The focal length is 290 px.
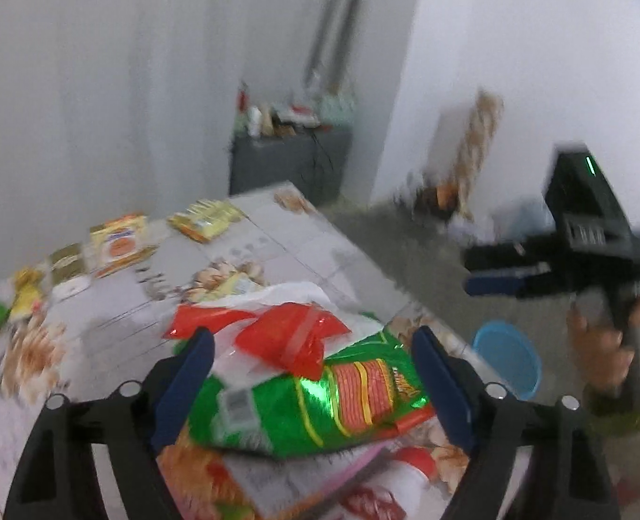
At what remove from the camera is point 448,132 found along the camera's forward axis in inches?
61.90

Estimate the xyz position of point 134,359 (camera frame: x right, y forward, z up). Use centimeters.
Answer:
(-18.4, 23.5, -10.1)

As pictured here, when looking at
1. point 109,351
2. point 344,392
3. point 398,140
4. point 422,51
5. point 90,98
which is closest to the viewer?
point 344,392

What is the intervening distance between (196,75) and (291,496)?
1.036 m

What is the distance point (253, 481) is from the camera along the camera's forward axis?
15.0 cm

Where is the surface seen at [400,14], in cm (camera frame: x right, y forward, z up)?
(37.5, 92.4, 110.0)

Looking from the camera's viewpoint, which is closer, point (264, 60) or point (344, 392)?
point (344, 392)

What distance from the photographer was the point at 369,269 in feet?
1.317

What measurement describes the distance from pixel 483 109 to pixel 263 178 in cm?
117.1

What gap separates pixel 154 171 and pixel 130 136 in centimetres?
15.8

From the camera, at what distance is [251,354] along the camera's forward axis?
0.652ft

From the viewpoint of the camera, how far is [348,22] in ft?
3.607

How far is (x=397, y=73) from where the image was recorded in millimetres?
1094

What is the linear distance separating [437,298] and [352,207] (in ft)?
2.195

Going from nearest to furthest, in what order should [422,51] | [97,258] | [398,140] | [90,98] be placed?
[97,258] → [90,98] → [422,51] → [398,140]

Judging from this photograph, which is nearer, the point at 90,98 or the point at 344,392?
the point at 344,392

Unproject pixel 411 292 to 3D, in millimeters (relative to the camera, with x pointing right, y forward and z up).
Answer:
(352, 1076, -124)

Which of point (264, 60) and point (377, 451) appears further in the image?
point (264, 60)

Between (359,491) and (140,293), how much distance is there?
0.307 metres

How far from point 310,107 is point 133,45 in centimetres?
82.7

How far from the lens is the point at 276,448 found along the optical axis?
0.509 feet

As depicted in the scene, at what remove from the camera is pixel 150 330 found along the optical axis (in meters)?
0.265

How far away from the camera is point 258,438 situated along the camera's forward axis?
0.513 feet
